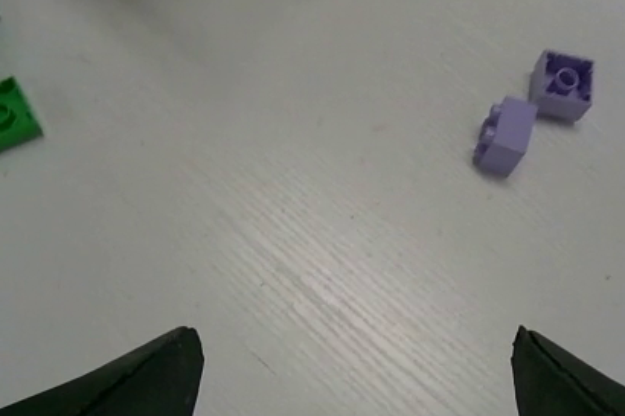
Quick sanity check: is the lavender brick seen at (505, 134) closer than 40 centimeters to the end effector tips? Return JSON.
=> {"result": true}
